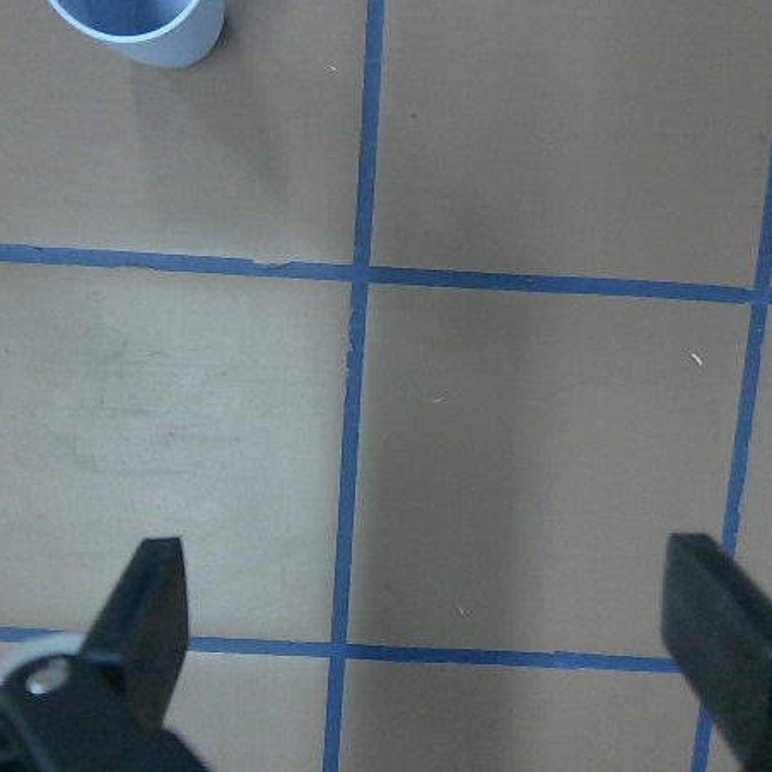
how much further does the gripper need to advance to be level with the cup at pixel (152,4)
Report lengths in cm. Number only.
32.8
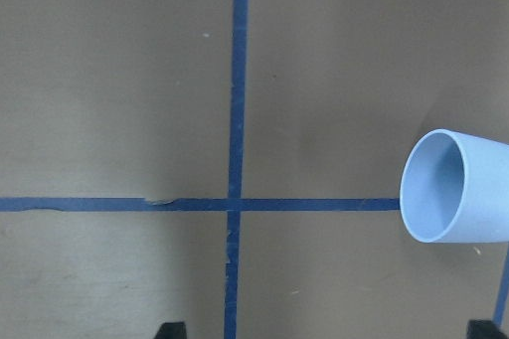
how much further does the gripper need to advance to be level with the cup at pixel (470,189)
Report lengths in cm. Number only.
14.2
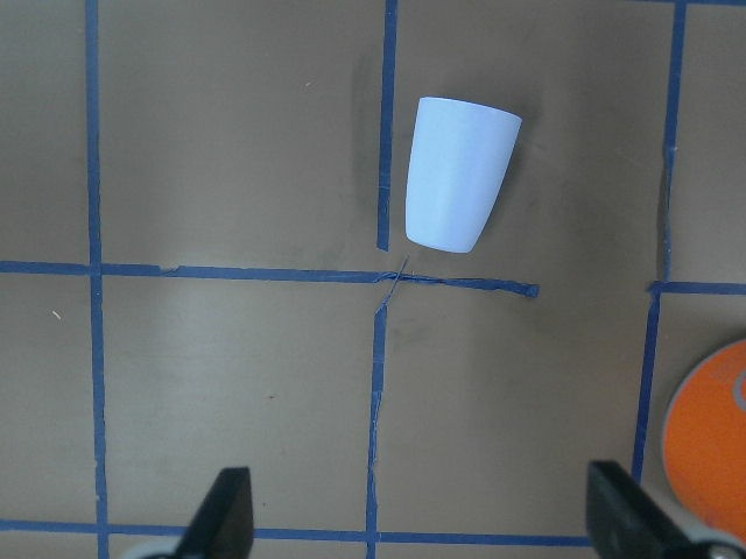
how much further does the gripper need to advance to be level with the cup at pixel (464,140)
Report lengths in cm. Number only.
24.0
